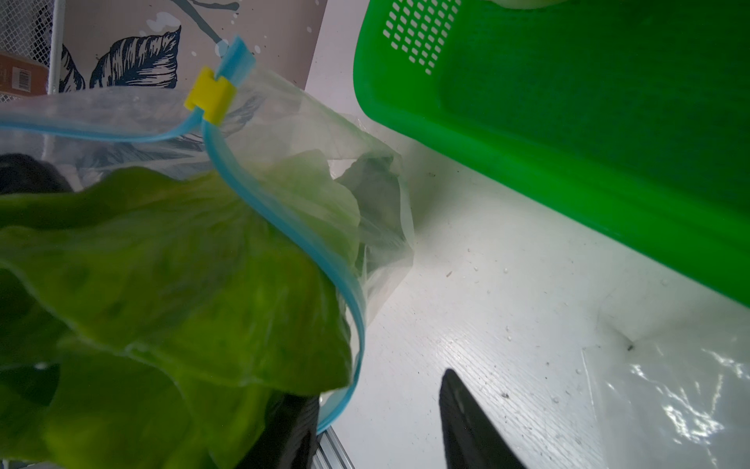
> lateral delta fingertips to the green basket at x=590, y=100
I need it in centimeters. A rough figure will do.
16 cm to the right
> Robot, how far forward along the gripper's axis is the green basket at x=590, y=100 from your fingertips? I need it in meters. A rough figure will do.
0.16 m
